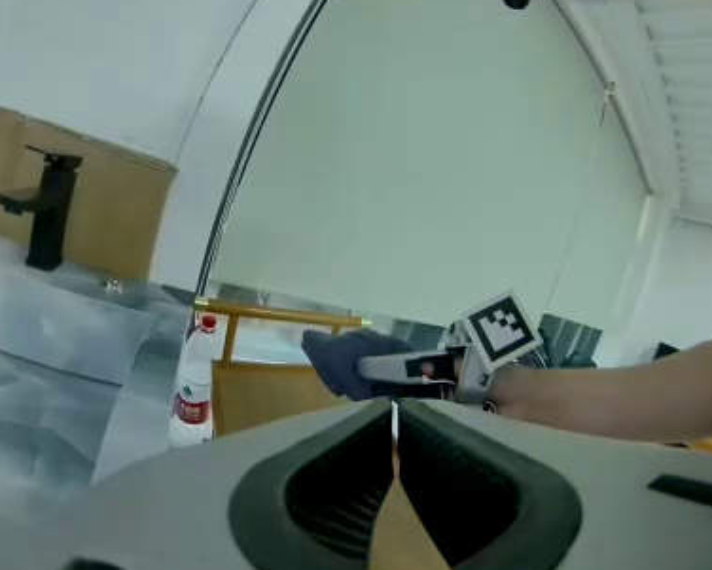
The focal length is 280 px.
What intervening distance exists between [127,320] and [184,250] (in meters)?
0.203

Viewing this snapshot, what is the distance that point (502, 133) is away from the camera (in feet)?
3.325

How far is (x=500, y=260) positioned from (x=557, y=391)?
3.720 ft

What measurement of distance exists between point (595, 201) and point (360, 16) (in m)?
1.934

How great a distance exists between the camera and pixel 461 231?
106.8 cm

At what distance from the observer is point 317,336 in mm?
364

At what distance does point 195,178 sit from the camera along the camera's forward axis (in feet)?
1.539

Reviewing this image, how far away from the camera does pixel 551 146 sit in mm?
1185

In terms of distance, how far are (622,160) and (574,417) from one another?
8.892 feet

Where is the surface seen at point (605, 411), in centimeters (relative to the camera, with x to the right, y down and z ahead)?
(22.5, 12.5, 19.8)

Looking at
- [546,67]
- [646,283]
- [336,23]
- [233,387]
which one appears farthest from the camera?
[646,283]

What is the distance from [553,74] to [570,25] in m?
0.483

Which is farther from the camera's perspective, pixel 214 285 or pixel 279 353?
pixel 279 353

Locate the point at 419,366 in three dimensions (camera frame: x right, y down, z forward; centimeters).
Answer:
(6.4, 8.4, 28.5)

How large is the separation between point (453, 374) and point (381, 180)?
28.52 inches

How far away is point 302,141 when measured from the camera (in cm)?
72.8

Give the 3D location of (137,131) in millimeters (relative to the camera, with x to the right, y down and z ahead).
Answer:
(-397, -260, 408)

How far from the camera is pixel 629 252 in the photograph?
2257 mm

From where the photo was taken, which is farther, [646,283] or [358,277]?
[646,283]

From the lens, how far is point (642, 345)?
8.170ft

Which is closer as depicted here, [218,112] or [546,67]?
[218,112]

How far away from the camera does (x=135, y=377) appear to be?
0.249m

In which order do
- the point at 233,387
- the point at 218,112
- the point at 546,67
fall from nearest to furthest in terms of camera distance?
1. the point at 218,112
2. the point at 233,387
3. the point at 546,67
